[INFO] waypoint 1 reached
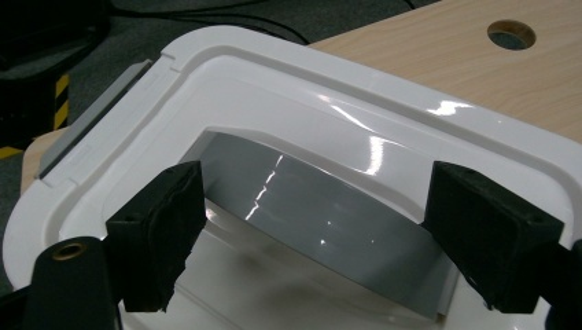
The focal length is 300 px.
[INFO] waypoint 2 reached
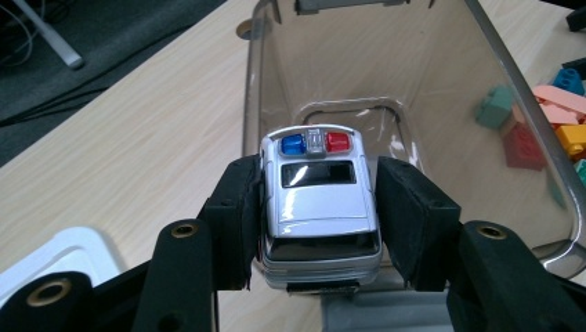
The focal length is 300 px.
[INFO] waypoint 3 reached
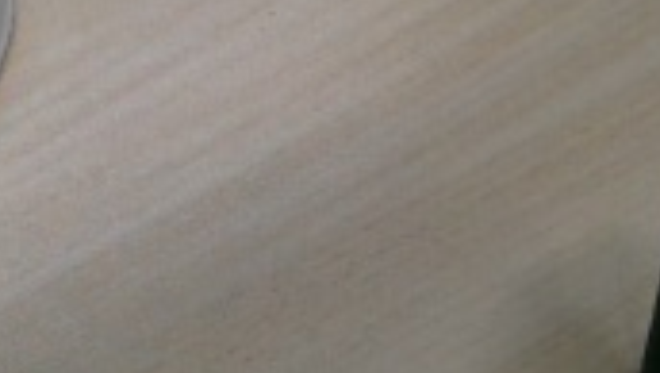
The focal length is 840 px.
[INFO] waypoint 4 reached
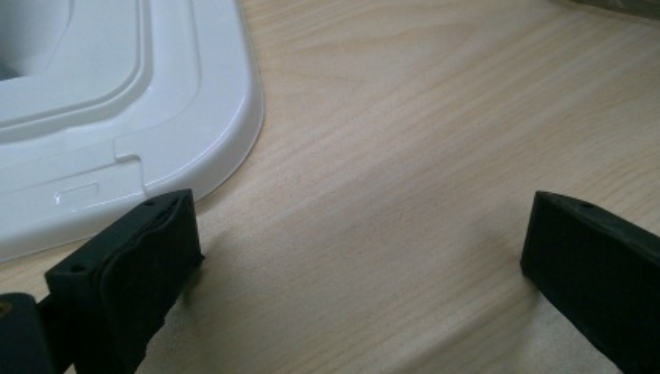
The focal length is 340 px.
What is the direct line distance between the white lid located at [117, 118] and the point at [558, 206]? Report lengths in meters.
0.13 m.
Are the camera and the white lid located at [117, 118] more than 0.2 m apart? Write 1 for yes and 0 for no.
0
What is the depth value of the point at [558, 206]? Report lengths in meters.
0.07 m.
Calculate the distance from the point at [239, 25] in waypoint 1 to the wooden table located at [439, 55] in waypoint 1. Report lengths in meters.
1.20 m.
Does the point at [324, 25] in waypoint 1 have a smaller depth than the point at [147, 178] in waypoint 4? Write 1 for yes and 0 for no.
0
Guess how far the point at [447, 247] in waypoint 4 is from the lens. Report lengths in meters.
0.10 m.
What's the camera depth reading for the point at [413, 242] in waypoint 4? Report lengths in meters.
0.10 m.
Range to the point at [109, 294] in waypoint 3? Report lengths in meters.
0.10 m.
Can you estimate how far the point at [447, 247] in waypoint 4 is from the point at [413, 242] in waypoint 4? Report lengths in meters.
0.01 m.
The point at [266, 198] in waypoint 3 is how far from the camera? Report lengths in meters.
0.11 m.
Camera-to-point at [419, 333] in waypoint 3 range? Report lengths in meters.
0.10 m.
